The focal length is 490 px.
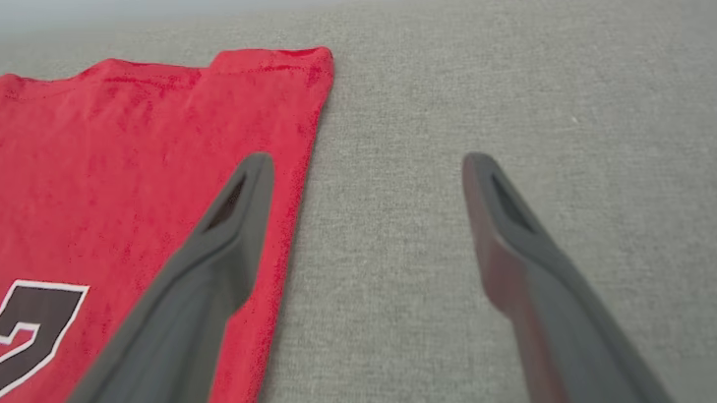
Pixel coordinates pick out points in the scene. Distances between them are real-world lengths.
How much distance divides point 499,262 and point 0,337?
23.7cm

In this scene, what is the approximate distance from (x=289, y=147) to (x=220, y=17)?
17.2cm

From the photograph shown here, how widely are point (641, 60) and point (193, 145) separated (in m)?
0.255

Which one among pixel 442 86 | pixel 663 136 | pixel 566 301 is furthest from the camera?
pixel 442 86

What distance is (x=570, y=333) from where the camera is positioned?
0.228ft

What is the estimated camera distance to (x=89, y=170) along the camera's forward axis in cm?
27.1

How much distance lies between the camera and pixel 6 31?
575mm

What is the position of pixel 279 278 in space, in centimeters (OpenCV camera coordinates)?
(-3.4, 3.3, 21.4)

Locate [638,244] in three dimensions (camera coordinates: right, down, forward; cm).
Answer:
(11.6, 1.7, 20.0)

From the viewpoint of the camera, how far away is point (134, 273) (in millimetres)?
228

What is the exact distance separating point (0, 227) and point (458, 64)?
27.0 cm

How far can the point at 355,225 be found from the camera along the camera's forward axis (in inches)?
8.83

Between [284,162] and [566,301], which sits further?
[284,162]

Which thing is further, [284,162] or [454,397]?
[284,162]

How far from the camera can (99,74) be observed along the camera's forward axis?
1.022 feet

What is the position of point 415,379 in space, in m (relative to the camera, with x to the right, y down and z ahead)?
(0.021, 0.065, 0.187)

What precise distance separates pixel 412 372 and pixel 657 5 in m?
0.271

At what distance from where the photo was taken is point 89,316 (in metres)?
0.221

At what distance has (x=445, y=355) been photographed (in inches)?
7.46

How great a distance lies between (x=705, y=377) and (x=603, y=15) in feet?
0.700

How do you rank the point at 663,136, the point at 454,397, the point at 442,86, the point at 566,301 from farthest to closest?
the point at 442,86, the point at 663,136, the point at 454,397, the point at 566,301

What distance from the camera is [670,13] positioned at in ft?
0.915

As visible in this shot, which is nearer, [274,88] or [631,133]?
[631,133]
